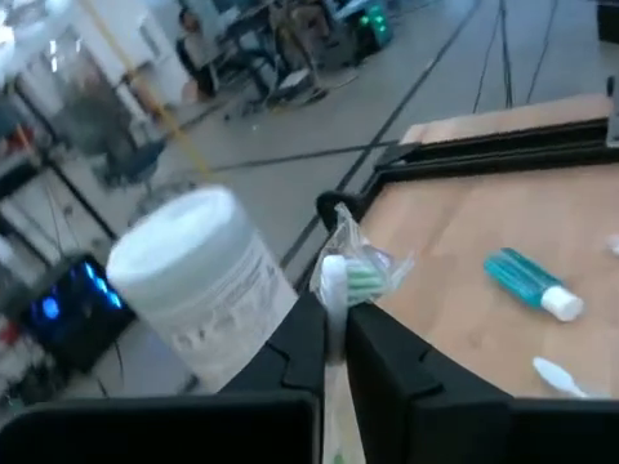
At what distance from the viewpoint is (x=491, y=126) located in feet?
2.078

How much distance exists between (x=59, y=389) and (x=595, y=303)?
2.490 m

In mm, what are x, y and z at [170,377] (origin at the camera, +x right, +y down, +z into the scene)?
(-623, 651, 1842)

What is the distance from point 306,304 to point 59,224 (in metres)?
3.464

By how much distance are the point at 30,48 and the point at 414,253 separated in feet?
14.768

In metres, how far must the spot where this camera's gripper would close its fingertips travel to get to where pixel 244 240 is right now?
0.183

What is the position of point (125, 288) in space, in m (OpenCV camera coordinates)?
(-0.119, 0.036, 0.266)

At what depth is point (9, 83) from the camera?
256.4 centimetres

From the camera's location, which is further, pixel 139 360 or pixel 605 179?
pixel 139 360

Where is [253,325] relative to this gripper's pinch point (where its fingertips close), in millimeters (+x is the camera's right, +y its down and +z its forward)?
(-46, 45, 181)

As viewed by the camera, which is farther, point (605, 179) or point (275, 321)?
point (605, 179)

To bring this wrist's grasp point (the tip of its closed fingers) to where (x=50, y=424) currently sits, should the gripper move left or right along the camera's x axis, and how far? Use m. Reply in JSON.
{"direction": "left", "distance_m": 0.029}

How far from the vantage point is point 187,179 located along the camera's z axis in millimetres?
3960

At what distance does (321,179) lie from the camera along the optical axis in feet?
9.164

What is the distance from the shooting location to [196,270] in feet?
0.856

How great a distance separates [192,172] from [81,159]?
3.451 feet

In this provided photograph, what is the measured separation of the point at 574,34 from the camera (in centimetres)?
286.2

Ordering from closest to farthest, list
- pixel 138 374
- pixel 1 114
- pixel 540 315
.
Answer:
pixel 540 315, pixel 138 374, pixel 1 114

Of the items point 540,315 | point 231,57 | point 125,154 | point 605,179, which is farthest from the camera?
point 231,57

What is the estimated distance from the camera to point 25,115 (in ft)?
8.662

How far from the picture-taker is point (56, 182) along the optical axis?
301.4cm

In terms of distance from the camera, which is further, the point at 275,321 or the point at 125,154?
the point at 125,154

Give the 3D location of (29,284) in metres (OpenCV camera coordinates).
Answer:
(-1.498, 0.279, 2.161)

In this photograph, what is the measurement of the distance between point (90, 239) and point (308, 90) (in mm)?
2729

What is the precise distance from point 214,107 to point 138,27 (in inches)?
46.95

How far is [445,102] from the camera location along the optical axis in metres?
2.886

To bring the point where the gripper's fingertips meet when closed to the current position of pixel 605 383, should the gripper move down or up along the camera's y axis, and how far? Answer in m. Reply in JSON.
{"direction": "down", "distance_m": 0.087}
